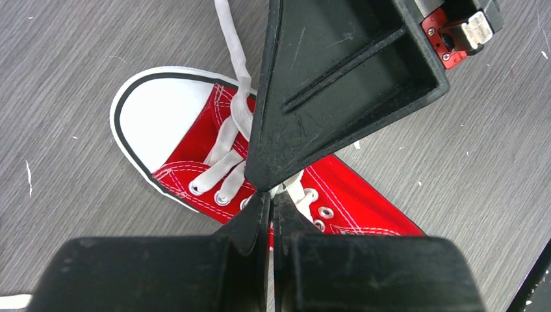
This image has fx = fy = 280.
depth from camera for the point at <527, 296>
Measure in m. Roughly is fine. About 0.24 m.
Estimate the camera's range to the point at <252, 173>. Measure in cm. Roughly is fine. About 12 cm.
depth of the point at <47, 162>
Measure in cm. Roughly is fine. About 20 cm.
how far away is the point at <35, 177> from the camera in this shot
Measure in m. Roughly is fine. About 0.20 m.
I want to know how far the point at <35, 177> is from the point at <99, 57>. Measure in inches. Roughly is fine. About 4 in.
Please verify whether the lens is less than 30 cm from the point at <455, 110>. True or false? True.
